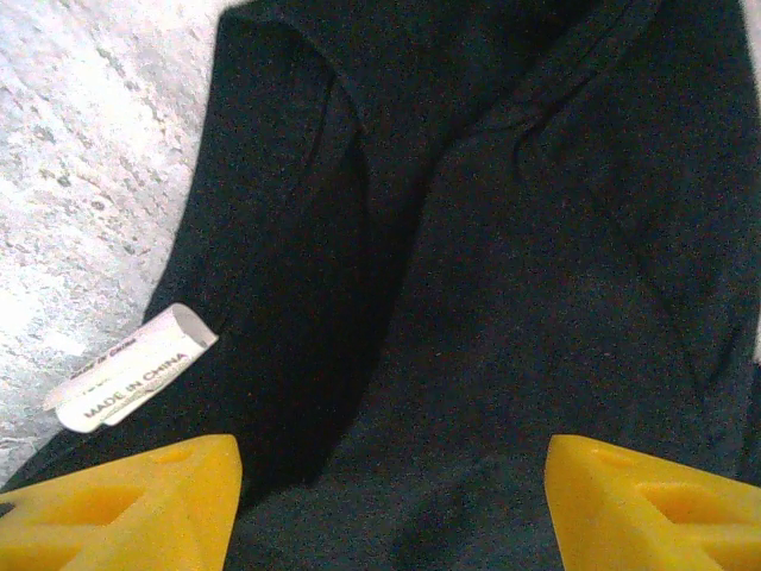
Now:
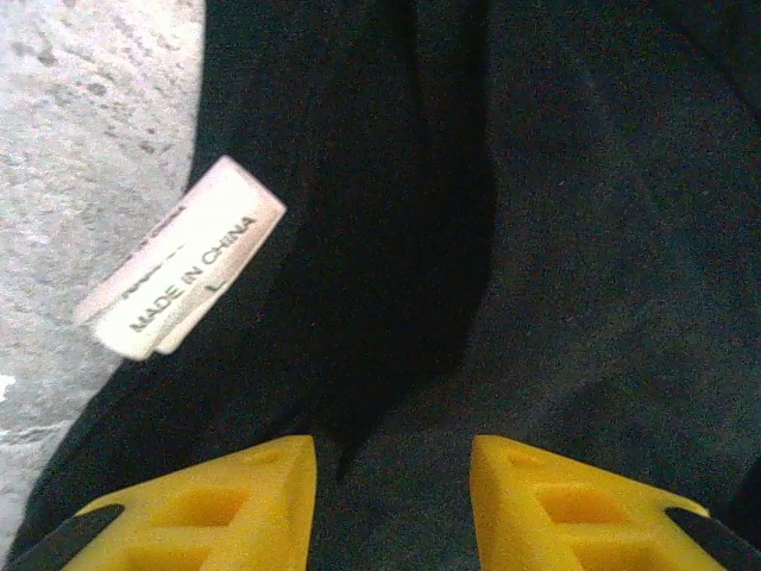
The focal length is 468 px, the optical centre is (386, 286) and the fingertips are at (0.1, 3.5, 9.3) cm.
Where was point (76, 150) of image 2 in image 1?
[74, 246]
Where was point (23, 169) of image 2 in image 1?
[31, 256]
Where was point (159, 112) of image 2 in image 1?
[144, 225]
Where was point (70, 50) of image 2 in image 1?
[83, 177]
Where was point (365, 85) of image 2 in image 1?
[316, 232]
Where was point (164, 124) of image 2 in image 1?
[146, 234]
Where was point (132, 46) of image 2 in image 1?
[130, 178]
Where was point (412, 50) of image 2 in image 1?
[366, 199]
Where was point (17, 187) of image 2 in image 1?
[24, 268]
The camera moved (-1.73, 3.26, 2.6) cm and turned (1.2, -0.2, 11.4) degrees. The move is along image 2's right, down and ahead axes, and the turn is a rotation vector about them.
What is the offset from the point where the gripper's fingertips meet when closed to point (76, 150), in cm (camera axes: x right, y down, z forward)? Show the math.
Match in image 1: (74, 246)
Lens distortion: small
Corrected for the turn = (74, 246) rotated by (-1.2, 0.2, -11.4) degrees = (76, 318)
Parallax in y = 318 − 150 = 168 px
Pixels from centre = 318 − 286 = 32 px
Depth = (focal length × move down − pixels from centre × move ahead) ÷ parallax = (468 × 3.26 − 32 × 2.6) ÷ 168 = (1525.68 − 83.2) ÷ 168 = 1442.48 ÷ 168 = 8.6 cm
Right of the camera = (x − centre x) × depth ÷ focal length = (76 − 386) × 8.6 ÷ 468 = -5.7 cm
Down from the camera = (y − centre y) × depth ÷ focal length = (150 − 286) × 8.6 ÷ 468 = -2.5 cm
From the fingertips = (right, down, depth) − fingertips = (-5.7, -2.5, 8.6) − (0.1, 3.5, 9.3) = (-5.8, -6.0, -0.7) cm
Would closing now pinch that exact spot? no
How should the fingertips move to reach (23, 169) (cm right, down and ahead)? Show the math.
Match in image 1: (31, 256)
Lens distortion: small
Corrected for the turn = (31, 256) rotated by (-1.2, 0.2, -11.4) degrees = (35, 336)
Parallax in y = 336 − 169 = 167 px
Pixels from centre = 336 − 286 = 50 px
Depth = (focal length × move down − pixels from centre × move ahead) ÷ parallax = (468 × 3.26 − 50 × 2.6) ÷ 167 = (1525.68 − 130) ÷ 167 = 1395.68 ÷ 167 = 8.4 cm
Right of the camera = (x − centre x) × depth ÷ focal length = (23 − 386) × 8.4 ÷ 468 = -6.5 cm
Down from the camera = (y − centre y) × depth ÷ focal length = (169 − 286) × 8.4 ÷ 468 = -2.1 cm
From the fingertips = (right, down, depth) − fingertips = (-6.5, -2.1, 8.4) − (0.1, 3.5, 9.3) = (-6.6, -5.6, -0.9) cm
Would closing now pinch that exact spot? no
